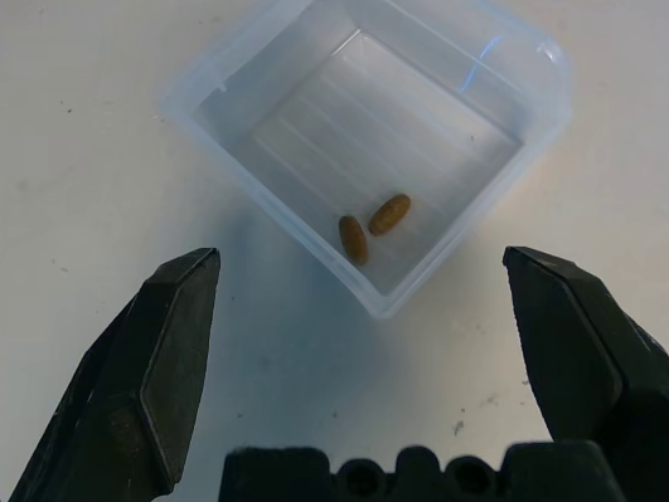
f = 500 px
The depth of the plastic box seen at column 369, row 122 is 19.5 cm.
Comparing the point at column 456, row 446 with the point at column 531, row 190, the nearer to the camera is the point at column 456, row 446.
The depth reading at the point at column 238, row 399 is 16.6 cm.
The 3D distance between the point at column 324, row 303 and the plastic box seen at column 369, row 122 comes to 7.4 cm.
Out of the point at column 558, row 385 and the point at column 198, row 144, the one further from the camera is the point at column 198, row 144.
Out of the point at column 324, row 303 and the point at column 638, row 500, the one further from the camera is the point at column 324, row 303.
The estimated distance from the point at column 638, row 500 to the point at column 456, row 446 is 8.1 cm.
